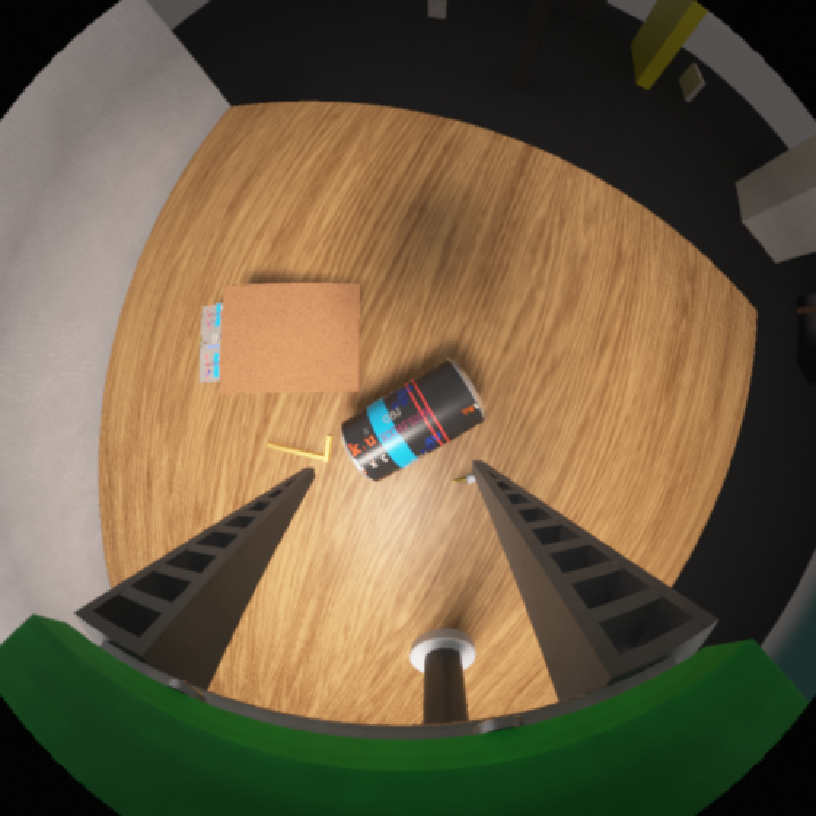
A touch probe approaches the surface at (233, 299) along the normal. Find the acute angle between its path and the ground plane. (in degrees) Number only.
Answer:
72
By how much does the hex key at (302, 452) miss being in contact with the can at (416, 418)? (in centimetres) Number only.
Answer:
2.5
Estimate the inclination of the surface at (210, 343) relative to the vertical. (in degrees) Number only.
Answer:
90
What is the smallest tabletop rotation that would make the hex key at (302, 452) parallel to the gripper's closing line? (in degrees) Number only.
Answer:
13
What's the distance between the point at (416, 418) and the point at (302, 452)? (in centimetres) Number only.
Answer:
14.5
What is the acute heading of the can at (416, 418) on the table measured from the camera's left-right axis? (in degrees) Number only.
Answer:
31
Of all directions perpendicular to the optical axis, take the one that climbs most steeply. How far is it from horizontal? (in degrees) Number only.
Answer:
5
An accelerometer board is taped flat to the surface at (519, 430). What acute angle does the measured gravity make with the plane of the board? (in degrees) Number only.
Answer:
90
